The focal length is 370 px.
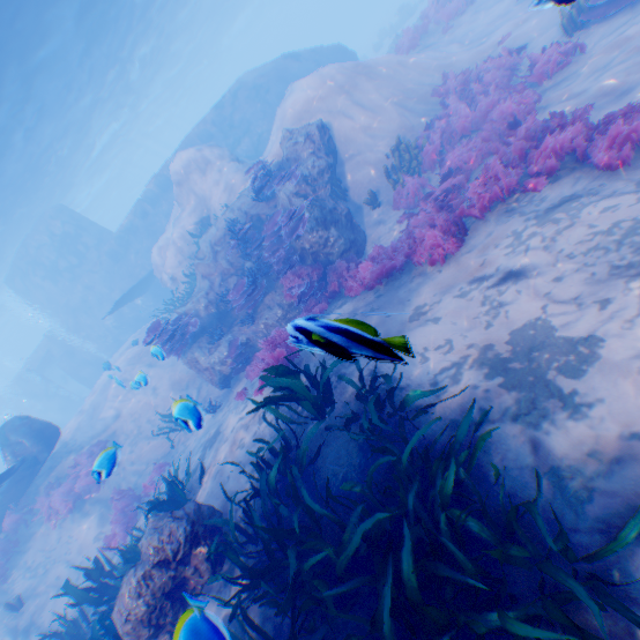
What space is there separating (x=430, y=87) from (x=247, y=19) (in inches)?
2106

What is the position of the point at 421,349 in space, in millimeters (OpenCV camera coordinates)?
(1523, 463, 5645)

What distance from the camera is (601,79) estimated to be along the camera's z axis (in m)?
8.20

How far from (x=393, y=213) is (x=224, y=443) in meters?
8.10

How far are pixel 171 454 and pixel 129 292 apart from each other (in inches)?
574

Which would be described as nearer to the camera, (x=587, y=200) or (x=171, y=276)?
(x=587, y=200)

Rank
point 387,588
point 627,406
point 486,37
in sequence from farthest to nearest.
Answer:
point 486,37, point 627,406, point 387,588

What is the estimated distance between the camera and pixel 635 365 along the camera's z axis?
3.81m

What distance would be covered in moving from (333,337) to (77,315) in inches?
1281

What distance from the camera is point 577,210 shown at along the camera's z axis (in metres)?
5.67

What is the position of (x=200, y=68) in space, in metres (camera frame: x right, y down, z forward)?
(-15.53, -32.21, 48.88)

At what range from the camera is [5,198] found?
24.3 m

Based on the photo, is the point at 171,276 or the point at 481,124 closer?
the point at 481,124

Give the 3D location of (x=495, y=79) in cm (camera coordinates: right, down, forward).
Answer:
(507, -697, 1127)

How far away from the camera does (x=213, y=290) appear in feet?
41.9

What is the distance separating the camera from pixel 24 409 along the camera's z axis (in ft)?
103

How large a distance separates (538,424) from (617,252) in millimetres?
2475

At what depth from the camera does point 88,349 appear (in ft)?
92.1

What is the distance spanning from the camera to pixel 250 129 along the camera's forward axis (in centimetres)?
2275

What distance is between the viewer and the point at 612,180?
5.76 m

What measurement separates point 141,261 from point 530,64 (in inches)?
947

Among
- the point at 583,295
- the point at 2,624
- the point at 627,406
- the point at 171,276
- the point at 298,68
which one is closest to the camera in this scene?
the point at 627,406

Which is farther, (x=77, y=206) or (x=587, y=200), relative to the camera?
(x=77, y=206)
